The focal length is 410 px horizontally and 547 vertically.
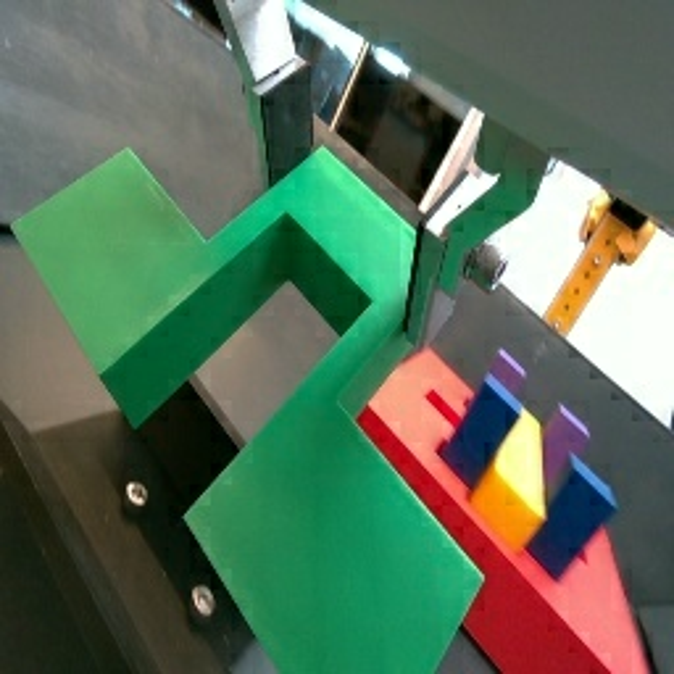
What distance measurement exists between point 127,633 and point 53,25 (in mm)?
352

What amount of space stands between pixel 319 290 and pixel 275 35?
0.223 feet

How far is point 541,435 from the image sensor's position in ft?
1.321

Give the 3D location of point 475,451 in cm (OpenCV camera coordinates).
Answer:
(10.6, 6.3, 29.8)

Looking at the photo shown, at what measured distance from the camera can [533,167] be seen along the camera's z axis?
8.9cm

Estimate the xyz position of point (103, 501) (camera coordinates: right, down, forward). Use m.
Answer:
(-0.104, 0.057, 0.189)

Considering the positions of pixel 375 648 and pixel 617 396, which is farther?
pixel 617 396

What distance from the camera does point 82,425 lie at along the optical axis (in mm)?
209

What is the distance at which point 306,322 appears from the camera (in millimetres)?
490

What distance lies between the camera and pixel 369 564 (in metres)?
0.100

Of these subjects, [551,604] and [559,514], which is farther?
[559,514]

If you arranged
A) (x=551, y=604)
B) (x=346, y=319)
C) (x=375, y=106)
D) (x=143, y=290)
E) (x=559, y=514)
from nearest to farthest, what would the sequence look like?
1. (x=143, y=290)
2. (x=346, y=319)
3. (x=551, y=604)
4. (x=559, y=514)
5. (x=375, y=106)

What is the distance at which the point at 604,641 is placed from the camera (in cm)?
26.0

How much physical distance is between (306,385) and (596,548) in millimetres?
373

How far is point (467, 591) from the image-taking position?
0.324 ft

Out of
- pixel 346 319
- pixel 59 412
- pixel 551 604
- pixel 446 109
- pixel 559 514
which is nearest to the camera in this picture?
pixel 346 319

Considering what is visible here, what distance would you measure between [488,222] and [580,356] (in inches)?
19.35

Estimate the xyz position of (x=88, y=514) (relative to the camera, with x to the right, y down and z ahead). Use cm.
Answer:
(-10.7, 5.9, 18.0)

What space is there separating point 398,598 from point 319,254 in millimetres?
86

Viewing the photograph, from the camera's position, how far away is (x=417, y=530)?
104mm

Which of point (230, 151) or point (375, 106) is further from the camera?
point (375, 106)

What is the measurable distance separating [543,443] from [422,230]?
35.8 cm

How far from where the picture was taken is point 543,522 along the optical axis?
0.280m
